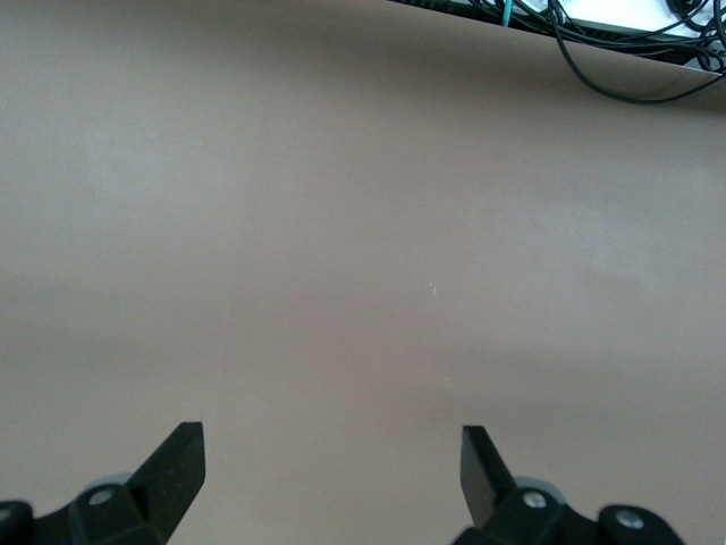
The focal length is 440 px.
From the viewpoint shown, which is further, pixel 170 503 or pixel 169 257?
pixel 169 257

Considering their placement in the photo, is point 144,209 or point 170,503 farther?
point 144,209

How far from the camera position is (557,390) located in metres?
0.603

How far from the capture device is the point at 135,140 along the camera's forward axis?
0.551m

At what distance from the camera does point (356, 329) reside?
0.582m

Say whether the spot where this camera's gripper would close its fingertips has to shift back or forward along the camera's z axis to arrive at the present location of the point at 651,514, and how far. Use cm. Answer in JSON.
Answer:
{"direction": "back", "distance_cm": 6.8}

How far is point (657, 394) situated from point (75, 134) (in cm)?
85.1

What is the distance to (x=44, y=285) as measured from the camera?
1.824ft

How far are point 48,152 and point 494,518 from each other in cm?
65.3

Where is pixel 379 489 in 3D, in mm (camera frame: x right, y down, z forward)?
(18, 294, 596)

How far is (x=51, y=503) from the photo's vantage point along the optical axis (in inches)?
22.41

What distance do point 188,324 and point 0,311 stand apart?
0.237 metres

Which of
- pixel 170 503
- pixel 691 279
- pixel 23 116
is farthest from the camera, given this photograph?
pixel 691 279

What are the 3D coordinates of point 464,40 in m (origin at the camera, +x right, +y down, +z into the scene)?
(0.128, -0.304, 0.567)

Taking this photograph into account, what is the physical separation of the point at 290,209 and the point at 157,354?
258 millimetres

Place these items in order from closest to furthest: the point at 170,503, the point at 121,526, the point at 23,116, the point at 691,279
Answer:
1. the point at 121,526
2. the point at 170,503
3. the point at 23,116
4. the point at 691,279

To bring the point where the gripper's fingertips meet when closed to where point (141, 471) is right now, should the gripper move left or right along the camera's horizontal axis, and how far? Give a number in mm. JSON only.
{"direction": "left", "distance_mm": 49}

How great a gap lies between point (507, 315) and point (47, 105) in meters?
0.649

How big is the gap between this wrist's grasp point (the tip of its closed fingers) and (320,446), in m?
0.461

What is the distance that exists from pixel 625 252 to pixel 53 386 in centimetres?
78.1

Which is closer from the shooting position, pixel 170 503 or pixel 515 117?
pixel 170 503

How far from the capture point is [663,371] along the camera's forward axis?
61.0 cm

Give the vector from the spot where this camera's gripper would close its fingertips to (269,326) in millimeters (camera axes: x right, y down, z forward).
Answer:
(-116, 9, 412)

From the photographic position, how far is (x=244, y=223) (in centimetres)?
56.6

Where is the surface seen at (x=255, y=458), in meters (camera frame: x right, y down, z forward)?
(-0.147, 0.246, 0.585)

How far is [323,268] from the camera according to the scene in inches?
22.64

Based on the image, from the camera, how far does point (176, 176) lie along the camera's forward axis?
557mm
